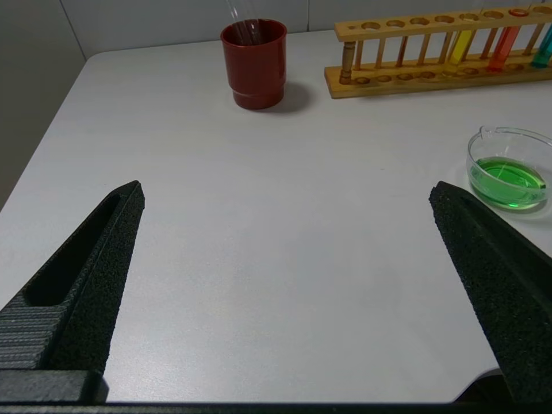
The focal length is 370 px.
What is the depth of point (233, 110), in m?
0.486
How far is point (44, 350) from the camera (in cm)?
6.8
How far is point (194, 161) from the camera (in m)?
0.425
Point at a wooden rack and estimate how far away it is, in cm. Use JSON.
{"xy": [402, 76], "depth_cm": 49.5}
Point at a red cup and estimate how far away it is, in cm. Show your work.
Pixel: (256, 61)
Endpoints: (226, 68), (285, 60)
Apparent size = sqrt((285 - 226)^2 + (68 - 60)^2) = 60 px
Physical size ≈ 7.3 cm
Depth = focal length * physical size / apparent size = 370 * 7.3 / 60 = 45.0 cm
